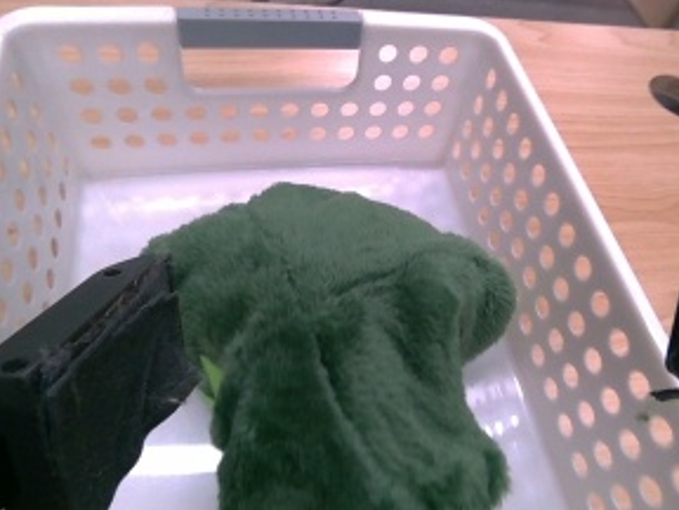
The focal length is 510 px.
Let me know the depth of the spot at pixel <317, 466>. Answer in a sentence.
The spot at pixel <317, 466> sits about 14.3 cm away.
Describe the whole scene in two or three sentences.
A dark green, fuzzy plush item sits in a white plastic basket with round holes in its sides and a grey handle grip. The basket is on a light wood-grain surface. A black gripper finger reaches in from the left, and some dark parts show at the right edge.
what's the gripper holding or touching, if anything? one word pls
Plush
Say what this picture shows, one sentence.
A wrist-camera view of a fuzzy dark green plush item in a white perforated basket, with a black gripper finger beside it.
